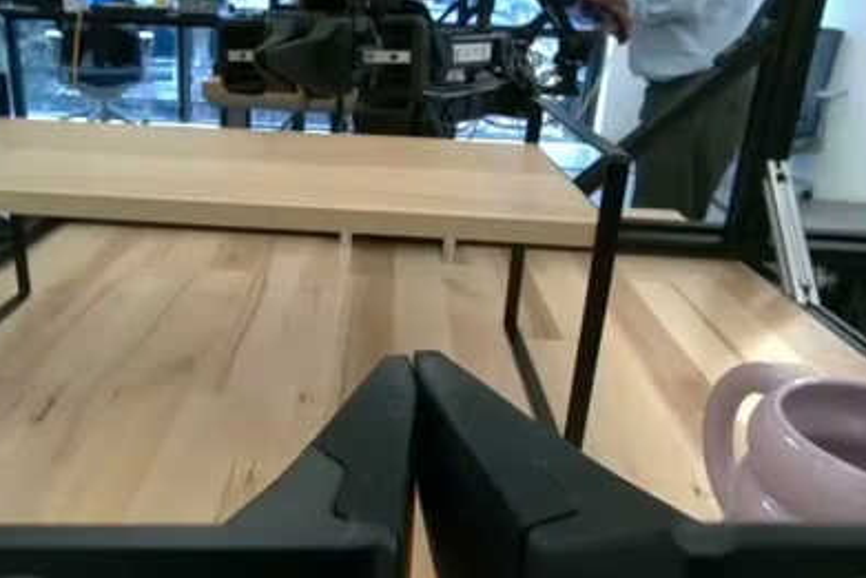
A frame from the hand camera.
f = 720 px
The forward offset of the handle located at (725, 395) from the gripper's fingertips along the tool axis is 8 in.
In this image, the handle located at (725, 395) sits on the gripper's right.
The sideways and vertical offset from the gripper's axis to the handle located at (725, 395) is 7 in to the right and 5 in down.
